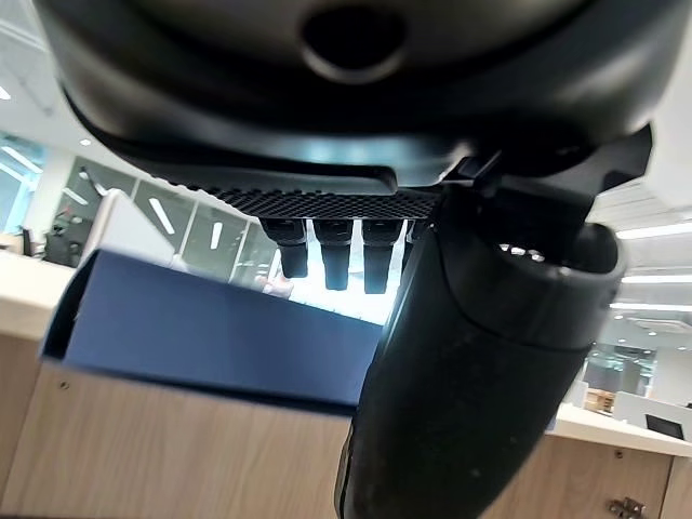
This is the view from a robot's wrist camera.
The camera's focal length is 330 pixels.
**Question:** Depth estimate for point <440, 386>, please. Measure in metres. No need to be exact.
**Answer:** 0.06

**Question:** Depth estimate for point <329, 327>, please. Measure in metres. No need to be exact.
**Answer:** 0.14

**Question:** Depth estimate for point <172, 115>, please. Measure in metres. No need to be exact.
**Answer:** 0.05

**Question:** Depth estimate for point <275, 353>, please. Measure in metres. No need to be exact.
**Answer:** 0.13

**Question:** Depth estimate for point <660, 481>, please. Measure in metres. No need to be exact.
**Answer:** 0.51

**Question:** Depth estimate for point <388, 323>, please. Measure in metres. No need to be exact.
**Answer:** 0.08

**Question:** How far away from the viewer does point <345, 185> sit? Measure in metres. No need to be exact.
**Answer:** 0.06

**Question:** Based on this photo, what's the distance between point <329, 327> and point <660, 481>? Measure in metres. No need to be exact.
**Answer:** 0.68

